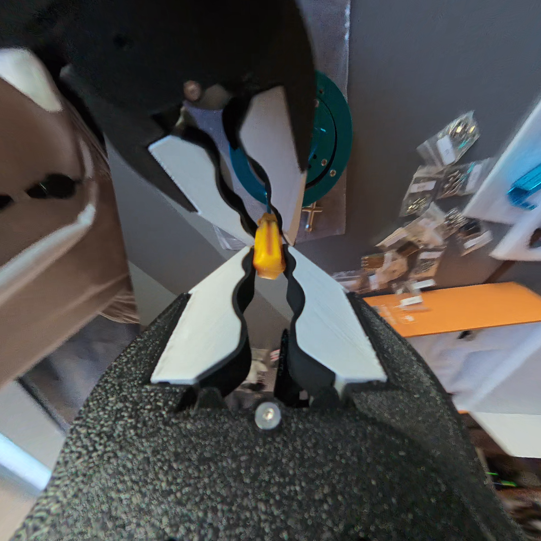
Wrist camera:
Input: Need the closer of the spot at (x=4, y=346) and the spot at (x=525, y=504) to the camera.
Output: The spot at (x=4, y=346)
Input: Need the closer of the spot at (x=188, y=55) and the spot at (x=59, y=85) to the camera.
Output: The spot at (x=188, y=55)
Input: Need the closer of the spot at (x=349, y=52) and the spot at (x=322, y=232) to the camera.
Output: The spot at (x=349, y=52)
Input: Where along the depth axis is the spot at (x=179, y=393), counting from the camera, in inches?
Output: Approx. 2.3 inches
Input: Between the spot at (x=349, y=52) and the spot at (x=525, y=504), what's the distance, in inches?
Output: Approx. 168.4 inches
